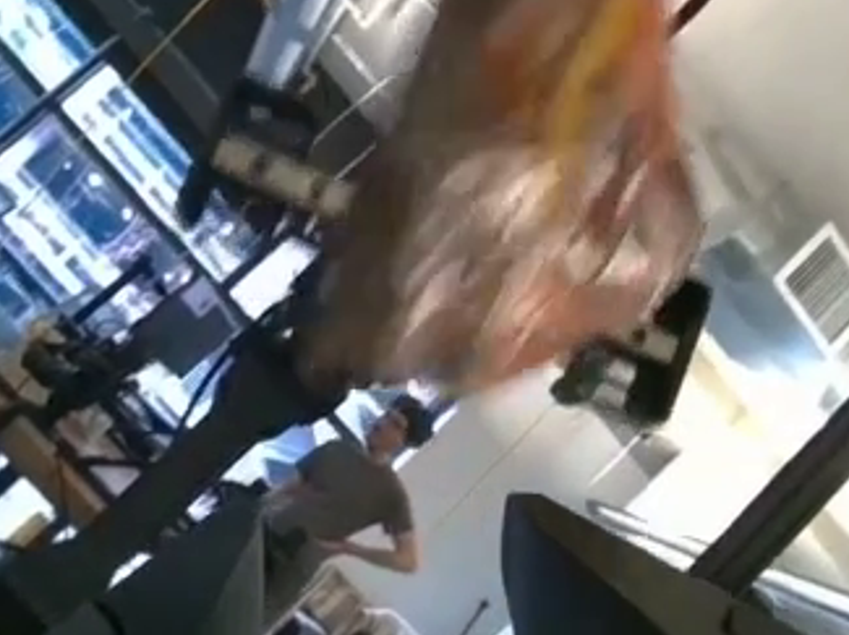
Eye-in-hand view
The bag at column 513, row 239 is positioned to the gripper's right.
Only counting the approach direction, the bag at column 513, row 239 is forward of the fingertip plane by 2.1 centimeters.
